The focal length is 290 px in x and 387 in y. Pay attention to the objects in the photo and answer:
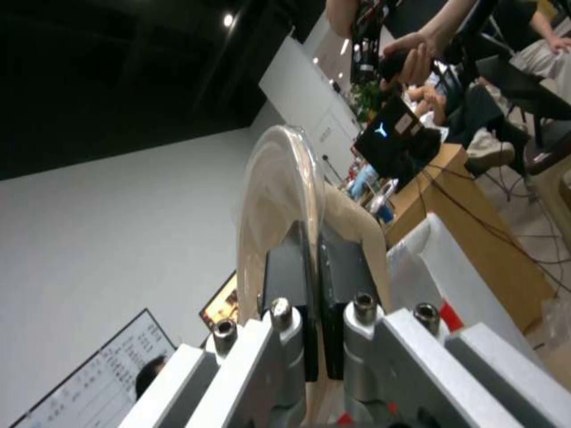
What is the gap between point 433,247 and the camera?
0.928 feet
